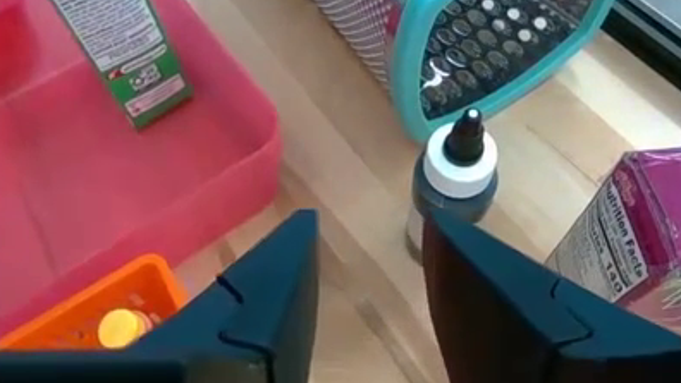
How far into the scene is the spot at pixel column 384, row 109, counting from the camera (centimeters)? It's roughly 34.0 cm from the lens.
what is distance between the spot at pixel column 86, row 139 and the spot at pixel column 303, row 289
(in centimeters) Roughly 30.1 cm.
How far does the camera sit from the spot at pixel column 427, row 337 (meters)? It's about 0.280 m away.
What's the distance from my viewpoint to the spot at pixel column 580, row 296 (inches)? I'd say 2.8 in.
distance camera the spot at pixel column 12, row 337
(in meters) Maybe 0.227 m.
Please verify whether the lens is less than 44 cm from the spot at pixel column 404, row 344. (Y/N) Y
